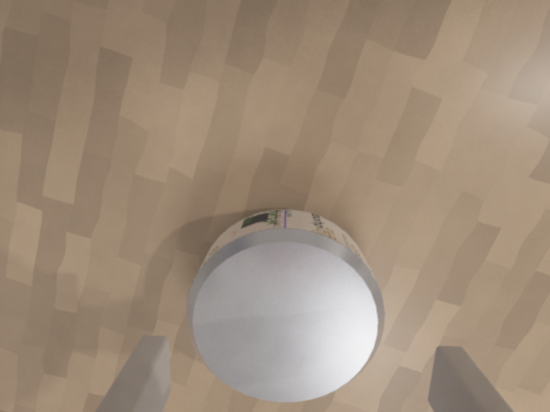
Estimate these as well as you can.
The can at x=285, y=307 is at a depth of 0.146 metres.
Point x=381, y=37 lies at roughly 0.149 metres from the camera.
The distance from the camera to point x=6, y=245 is 0.180 metres.
